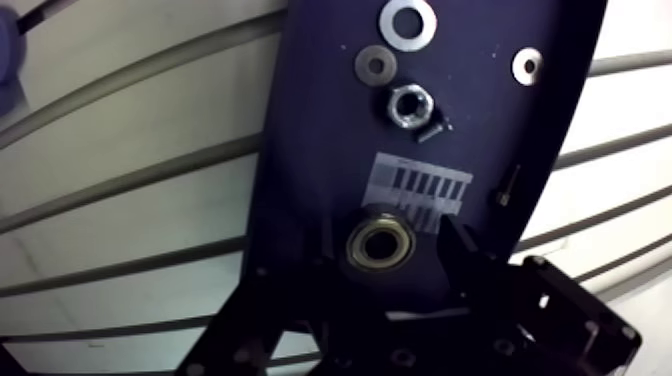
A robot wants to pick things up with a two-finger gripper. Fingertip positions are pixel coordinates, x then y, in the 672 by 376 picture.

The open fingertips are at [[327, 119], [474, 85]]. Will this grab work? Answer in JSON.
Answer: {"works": true}

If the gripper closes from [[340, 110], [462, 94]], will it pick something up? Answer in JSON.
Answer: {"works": true}

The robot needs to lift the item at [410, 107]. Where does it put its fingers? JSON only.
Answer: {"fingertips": [[369, 135], [437, 67]]}

